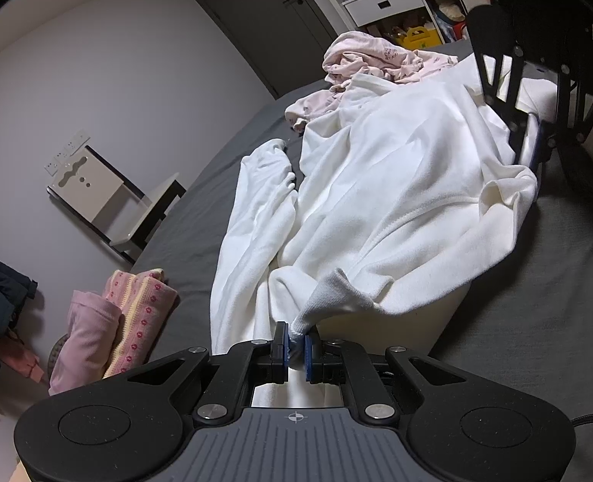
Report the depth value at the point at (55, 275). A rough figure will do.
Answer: 115 centimeters.
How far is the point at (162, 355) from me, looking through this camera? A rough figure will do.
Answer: 31 centimeters.
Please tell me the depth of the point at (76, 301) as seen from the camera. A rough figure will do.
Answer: 33 centimeters.
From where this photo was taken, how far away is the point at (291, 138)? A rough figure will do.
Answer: 51 centimeters.
